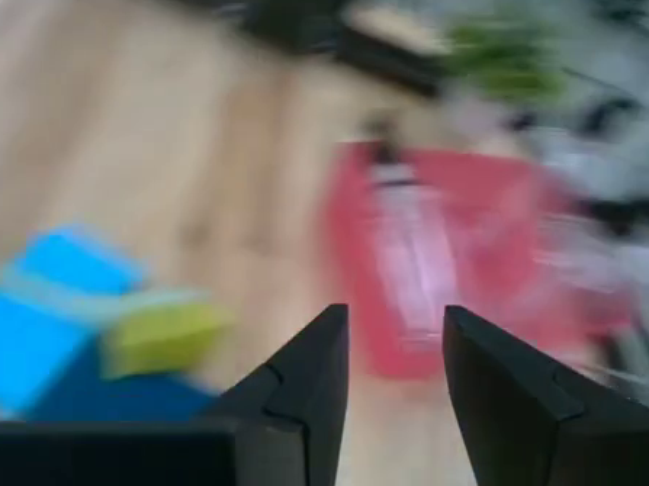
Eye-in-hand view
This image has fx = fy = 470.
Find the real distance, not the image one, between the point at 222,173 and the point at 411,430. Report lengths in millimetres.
About 261 mm, straight-line.
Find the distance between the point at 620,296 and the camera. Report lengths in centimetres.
It's roughly 36.6 cm from the lens.
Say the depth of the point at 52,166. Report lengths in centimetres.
The point at 52,166 sits about 36.5 cm away.
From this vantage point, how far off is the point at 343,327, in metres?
About 0.093 m from the camera.
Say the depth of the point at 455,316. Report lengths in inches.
I'd estimate 3.9 in.
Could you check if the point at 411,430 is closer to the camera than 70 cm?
yes
